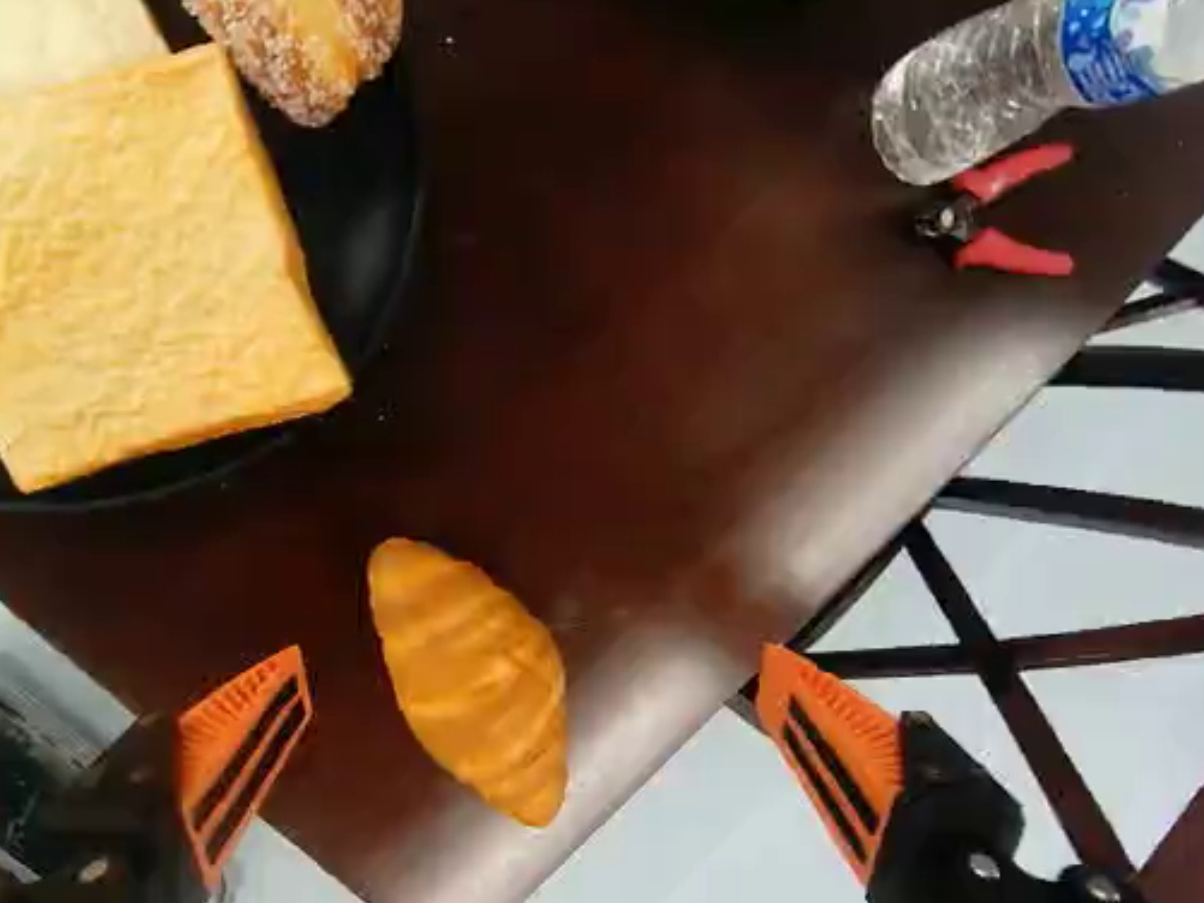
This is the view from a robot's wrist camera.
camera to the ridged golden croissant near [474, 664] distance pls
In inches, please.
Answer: about 8.5 in
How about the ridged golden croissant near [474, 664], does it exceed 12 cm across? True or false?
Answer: false
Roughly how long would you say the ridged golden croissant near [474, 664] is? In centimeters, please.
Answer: about 11.9 cm
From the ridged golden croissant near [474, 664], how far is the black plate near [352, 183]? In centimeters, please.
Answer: about 18.3 cm
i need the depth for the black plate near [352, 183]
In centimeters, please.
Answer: about 21.1 cm
